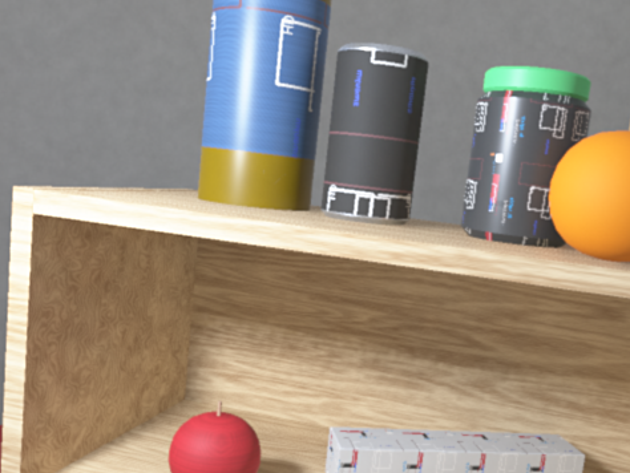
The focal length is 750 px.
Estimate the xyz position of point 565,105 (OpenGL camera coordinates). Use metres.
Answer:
(0.159, 0.083, -0.467)

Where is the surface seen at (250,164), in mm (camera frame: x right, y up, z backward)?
(-46, 52, -554)

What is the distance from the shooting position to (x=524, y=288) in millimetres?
626

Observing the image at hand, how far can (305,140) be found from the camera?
570 millimetres

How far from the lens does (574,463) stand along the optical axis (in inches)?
22.20

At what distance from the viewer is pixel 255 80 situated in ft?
1.801

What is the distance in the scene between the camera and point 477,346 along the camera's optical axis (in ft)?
2.103

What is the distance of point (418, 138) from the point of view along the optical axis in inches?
21.18

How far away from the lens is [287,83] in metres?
0.553

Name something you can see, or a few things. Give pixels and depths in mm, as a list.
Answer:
- box [451, 464]: 548 mm
- can [374, 133]: 518 mm
- jar [521, 152]: 471 mm

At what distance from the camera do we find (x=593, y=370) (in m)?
0.612
